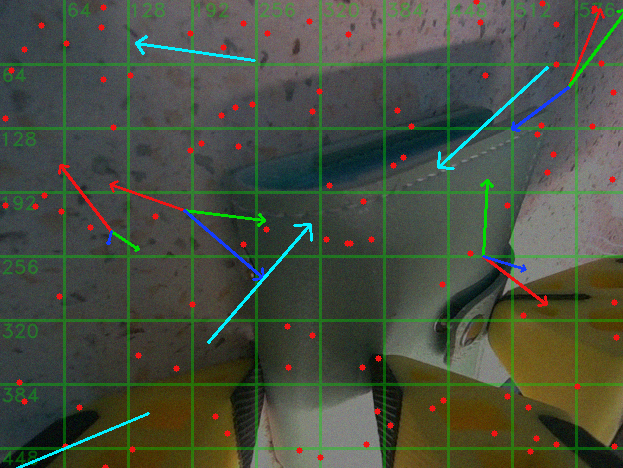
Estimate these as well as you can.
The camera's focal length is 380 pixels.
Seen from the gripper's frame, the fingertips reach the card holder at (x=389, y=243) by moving 0.5 inches right, 1.5 inches up and 0.1 inches back.
